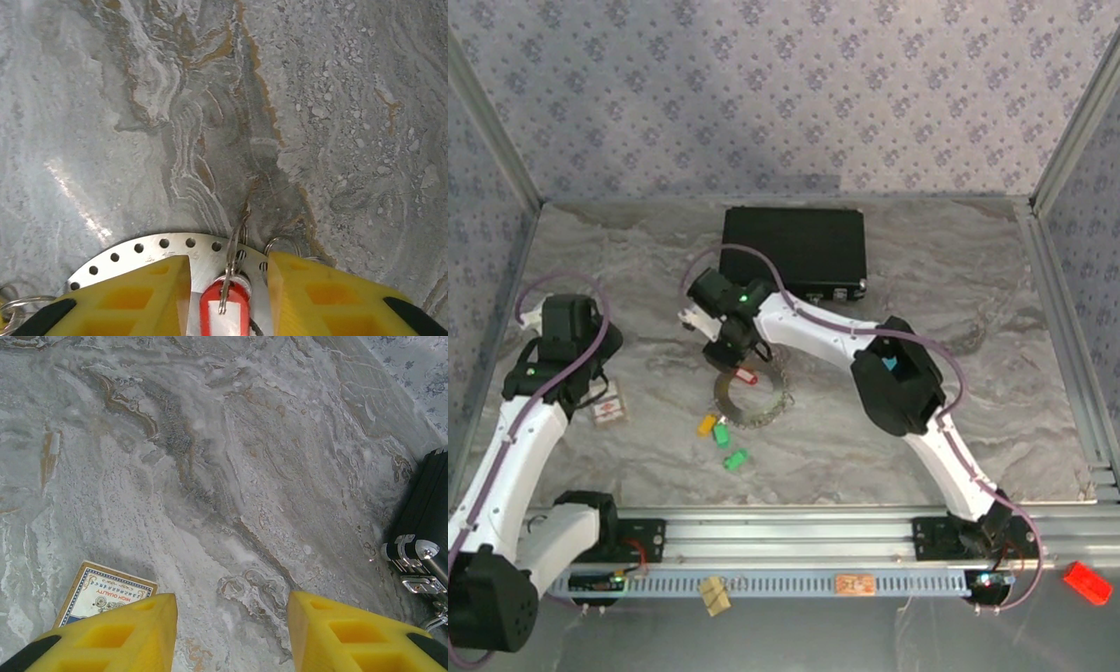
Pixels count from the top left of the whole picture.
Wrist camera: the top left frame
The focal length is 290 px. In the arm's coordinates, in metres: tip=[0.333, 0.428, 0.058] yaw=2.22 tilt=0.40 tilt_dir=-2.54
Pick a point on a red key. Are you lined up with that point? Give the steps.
Red key: at (224, 312)
Spot straight below the gripper: (228, 232)
Offset right in the picture ≈ -0.002 m
Offset up in the picture ≈ -0.032 m
Picture right, in the arm's axes = (cos(yaw), sin(yaw)) = (cos(2.22), sin(2.22)) = (-0.605, 0.797)
Picture up, in the arm's axes = (-sin(yaw), cos(yaw)) = (-0.797, -0.605)
Move = offset right * picture right + offset up * picture up = -0.002 * (-0.605, 0.797) + (-0.032) * (-0.797, -0.605) = (0.027, 0.018) m
Target = tip + move = (0.333, 0.428) + (0.027, 0.018) = (0.360, 0.446) m
Distance to move = sqrt(0.027^2 + 0.018^2) = 0.032 m
Lined up (within 0.02 m)? 0.032 >= 0.02, so no
